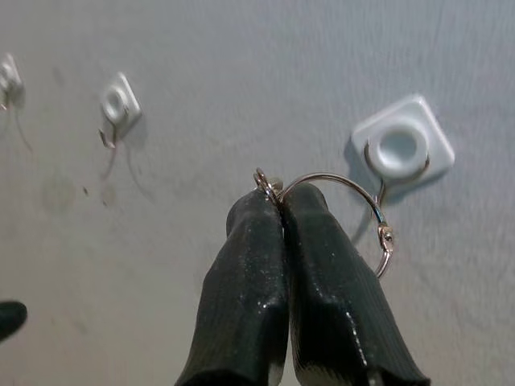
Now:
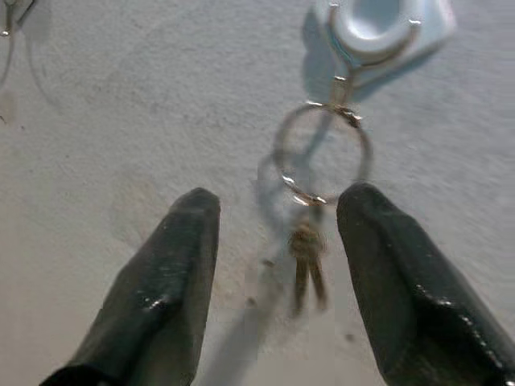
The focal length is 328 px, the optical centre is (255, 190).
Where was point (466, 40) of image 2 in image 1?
[464, 168]
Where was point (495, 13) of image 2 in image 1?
[481, 153]
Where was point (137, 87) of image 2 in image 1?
[216, 185]
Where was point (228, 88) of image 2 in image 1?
hidden
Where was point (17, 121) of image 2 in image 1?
[116, 206]
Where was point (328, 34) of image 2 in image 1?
[364, 160]
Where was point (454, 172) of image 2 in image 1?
[468, 257]
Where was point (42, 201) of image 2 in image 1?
[136, 267]
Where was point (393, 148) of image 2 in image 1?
[421, 238]
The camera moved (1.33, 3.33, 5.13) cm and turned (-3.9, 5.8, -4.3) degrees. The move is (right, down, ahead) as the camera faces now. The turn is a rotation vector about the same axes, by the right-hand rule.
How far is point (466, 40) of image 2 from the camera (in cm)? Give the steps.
Match in image 1: (464, 168)
Lens distortion: small
Corrected for the turn = (464, 168) rotated by (3.9, -5.8, 4.3) degrees = (423, 161)
Disparity in y = 161 - 40 = 121 px
Pixels from centre = 161 - 190 = -29 px
Depth = (focal length × move down - pixels from centre × move ahead) / disparity = (328 × 3.33 - (-29) × 5.13) / 121 = (1092.24 - (-148.77)) / 121 = 1241.01 / 121 = 10.3 cm
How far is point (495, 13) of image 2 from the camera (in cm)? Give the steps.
Match in image 1: (481, 153)
Lens distortion: small
Corrected for the turn = (481, 153) rotated by (3.9, -5.8, 4.3) degrees = (439, 148)
Disparity in y = 148 - 13 = 135 px
Pixels from centre = 148 - 190 = -42 px
Depth = (focal length × move down - pixels from centre × move ahead) / disparity = (328 × 3.33 - (-42) × 5.13) / 135 = (1092.24 - (-215.46)) / 135 = 1307.7 / 135 = 9.7 cm
